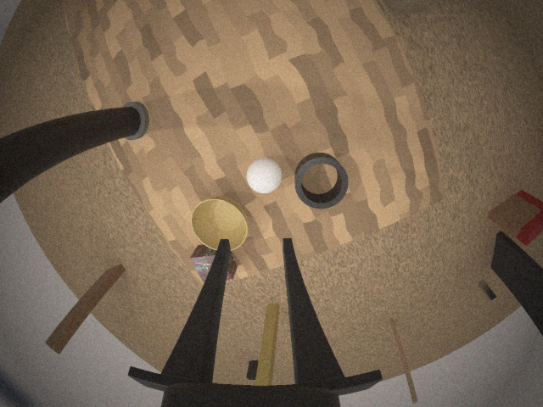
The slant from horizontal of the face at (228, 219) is 0°.
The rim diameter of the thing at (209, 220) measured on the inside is 120 mm.
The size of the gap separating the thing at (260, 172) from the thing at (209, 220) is 47 mm.
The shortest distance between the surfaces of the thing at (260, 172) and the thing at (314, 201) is 25 mm.
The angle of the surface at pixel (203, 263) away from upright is 90°.
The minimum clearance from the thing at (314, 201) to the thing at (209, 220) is 112 mm.
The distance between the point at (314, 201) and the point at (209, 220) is 245 mm.
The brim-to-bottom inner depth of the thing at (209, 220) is 50 mm.
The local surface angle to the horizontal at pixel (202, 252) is 89°.
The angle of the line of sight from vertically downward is 24°.
